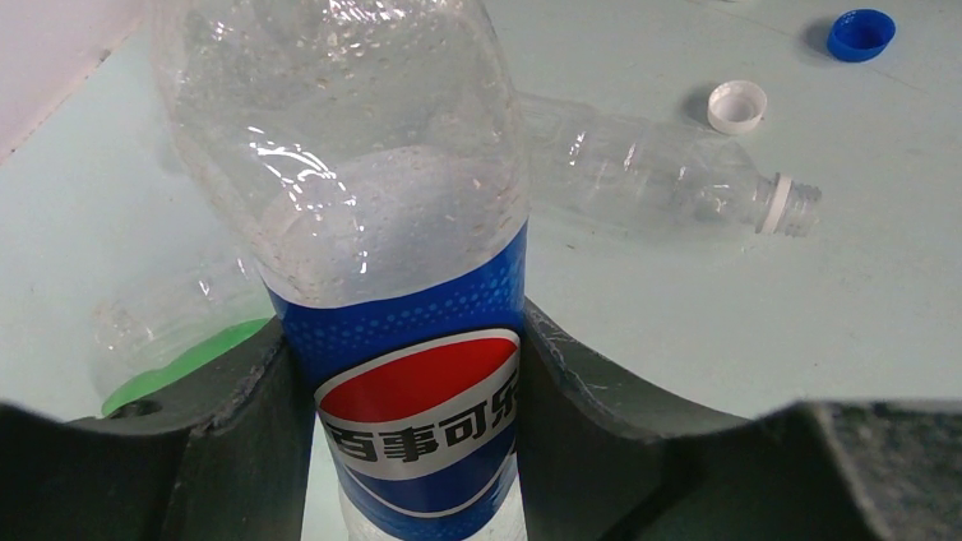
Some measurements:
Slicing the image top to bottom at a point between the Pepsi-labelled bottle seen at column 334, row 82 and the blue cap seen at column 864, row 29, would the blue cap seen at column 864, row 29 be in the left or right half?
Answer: right
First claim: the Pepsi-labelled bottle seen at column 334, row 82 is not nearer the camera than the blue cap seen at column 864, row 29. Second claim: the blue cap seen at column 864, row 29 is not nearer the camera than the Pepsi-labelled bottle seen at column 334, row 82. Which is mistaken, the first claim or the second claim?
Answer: the first claim
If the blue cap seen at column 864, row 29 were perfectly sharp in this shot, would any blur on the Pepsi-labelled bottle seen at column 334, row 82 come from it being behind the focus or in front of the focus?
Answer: in front of the focus
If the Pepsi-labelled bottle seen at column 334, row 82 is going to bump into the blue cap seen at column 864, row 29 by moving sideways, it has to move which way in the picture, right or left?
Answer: right
